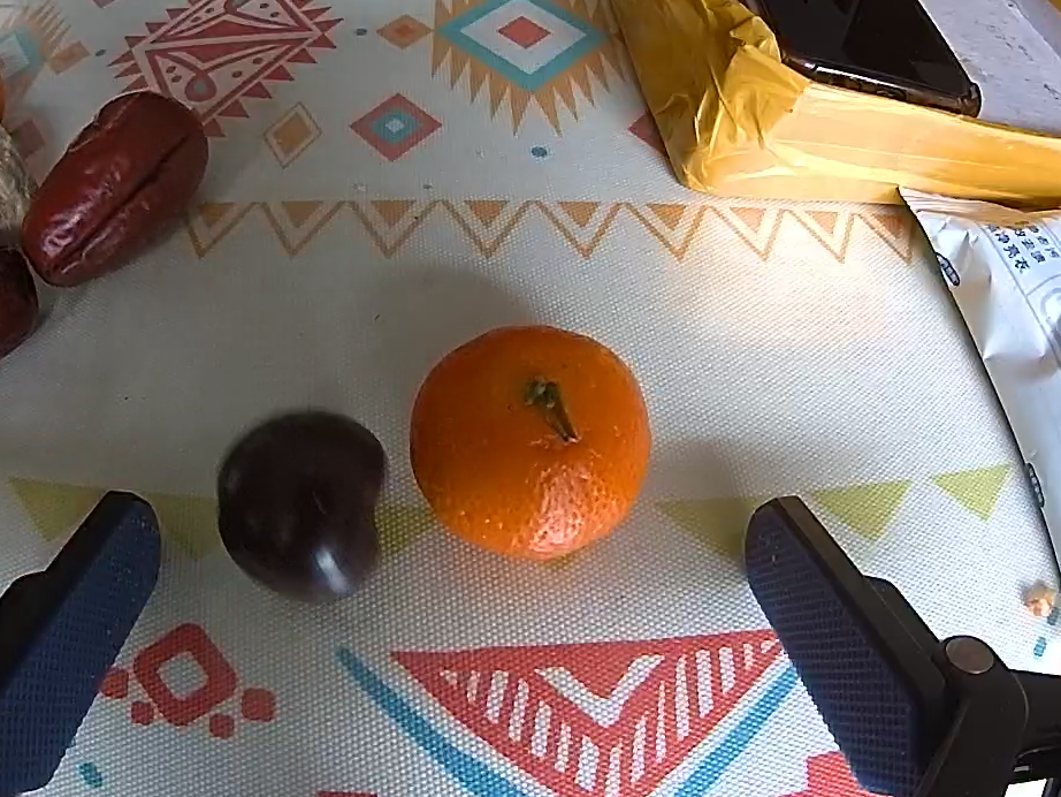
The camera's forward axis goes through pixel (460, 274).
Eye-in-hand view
Q1. Tell me the coordinates of the phone in the camera's frame of reference, where the axes are x right, y down, z forward, in centimetres.
A1. (12.9, -9.8, 19.6)

Q2. Report the vector from the camera to the dark plum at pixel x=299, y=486 as three numbers in centimetres, with axes x right, y down, z forward.
A2. (-2.2, 2.7, 9.8)

Q3. The camera defines the axes x right, y down, z forward. What's the position of the wipes pack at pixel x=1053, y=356 relative to it in centimetres?
A3. (12.8, 1.3, 11.0)

